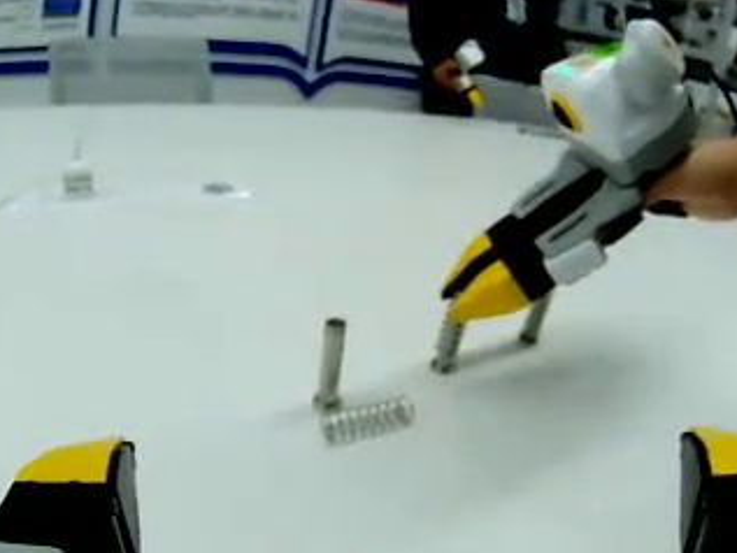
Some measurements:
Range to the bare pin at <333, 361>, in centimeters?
~26.3 cm
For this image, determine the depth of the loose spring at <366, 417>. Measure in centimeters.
~27.1 cm
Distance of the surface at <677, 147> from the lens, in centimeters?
~22.2 cm
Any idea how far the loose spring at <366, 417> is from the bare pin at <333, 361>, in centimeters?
~3.9 cm
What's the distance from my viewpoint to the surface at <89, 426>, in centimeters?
~22.8 cm
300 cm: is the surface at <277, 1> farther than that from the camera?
Nope
